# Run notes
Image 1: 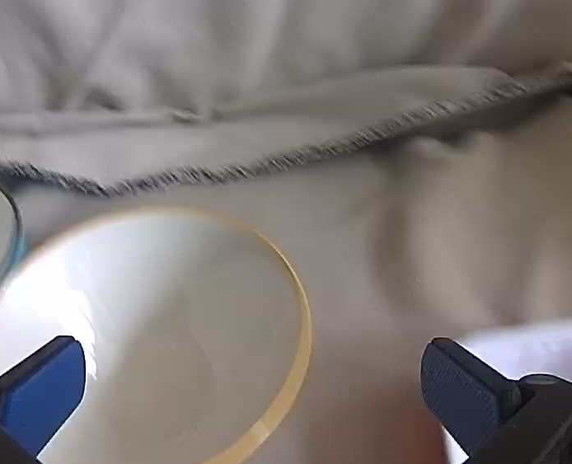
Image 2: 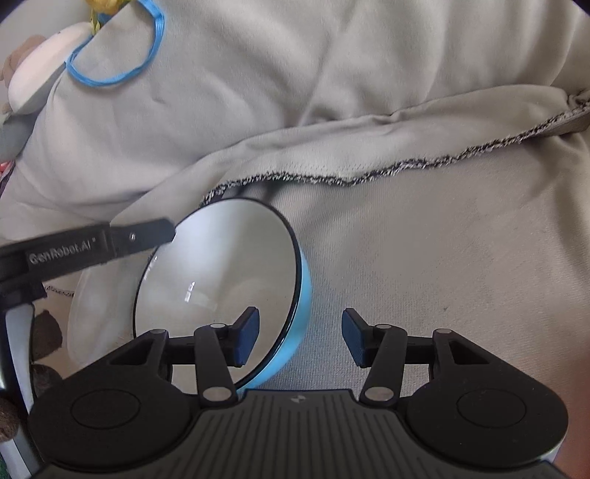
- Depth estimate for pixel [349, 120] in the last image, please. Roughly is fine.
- 295 millimeters
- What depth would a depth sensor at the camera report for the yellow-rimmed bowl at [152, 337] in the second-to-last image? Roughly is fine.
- 326 millimeters
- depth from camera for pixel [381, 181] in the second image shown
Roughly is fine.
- 239 millimeters
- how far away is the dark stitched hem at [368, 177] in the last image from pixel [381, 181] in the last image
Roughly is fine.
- 12 millimeters
